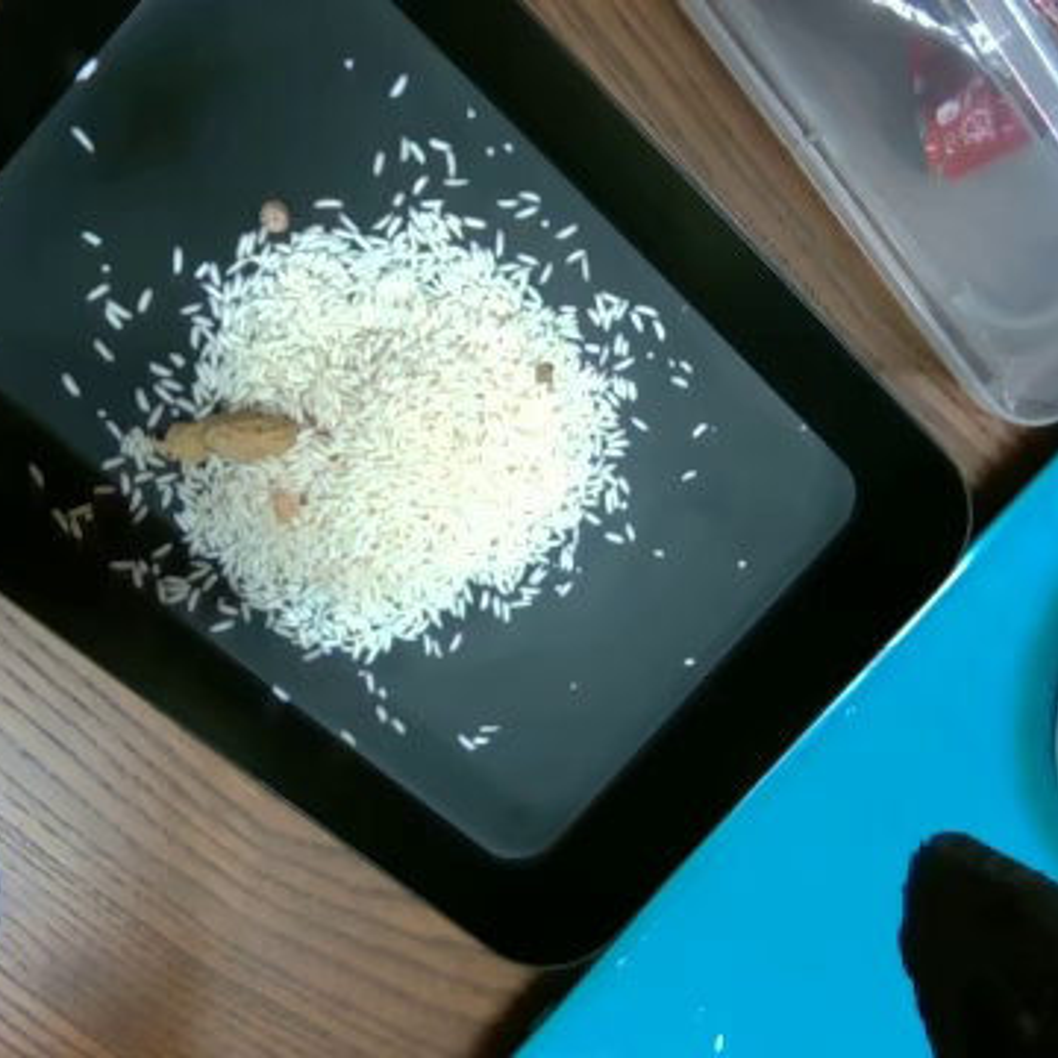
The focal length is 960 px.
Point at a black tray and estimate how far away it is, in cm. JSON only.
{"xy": [539, 827], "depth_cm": 30.5}
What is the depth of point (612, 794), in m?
0.30
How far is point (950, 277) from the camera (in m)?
0.28
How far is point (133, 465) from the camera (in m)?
0.26
